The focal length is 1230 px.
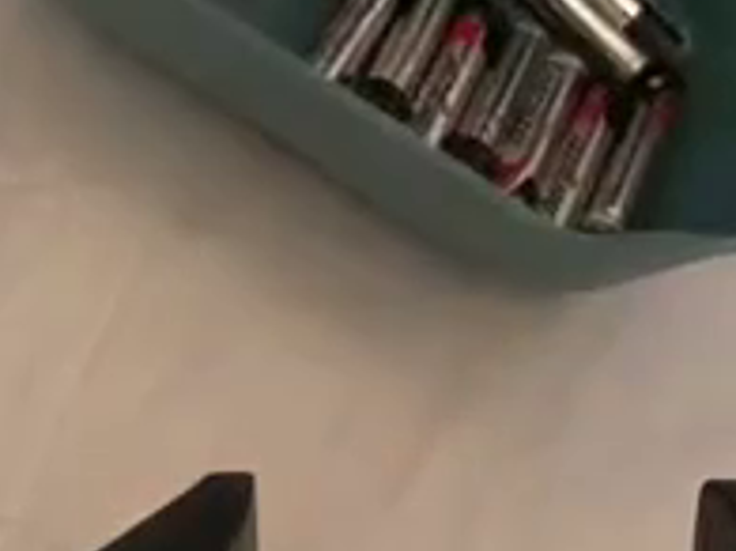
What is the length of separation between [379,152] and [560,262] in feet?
0.12

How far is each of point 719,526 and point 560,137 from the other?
158mm

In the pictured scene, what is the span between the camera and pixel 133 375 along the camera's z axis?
0.21m

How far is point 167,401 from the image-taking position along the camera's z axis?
21.3cm

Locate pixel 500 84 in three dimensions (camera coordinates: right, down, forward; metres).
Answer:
(0.026, -0.038, 0.246)

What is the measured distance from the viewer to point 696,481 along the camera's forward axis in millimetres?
248

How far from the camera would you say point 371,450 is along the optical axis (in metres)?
0.22

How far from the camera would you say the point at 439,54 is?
24.3 centimetres

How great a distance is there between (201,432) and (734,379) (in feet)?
0.38

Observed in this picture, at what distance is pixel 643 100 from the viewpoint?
0.846ft

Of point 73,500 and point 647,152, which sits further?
point 647,152

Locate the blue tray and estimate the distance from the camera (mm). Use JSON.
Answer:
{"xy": [250, 50], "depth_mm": 198}

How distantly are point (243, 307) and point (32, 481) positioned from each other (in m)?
0.05

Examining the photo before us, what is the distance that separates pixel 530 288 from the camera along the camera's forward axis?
242 mm

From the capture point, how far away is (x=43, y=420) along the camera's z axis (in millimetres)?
205

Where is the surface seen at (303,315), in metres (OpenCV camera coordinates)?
(-0.012, 0.008, 0.228)

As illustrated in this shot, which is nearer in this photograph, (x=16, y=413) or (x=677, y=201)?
(x=16, y=413)
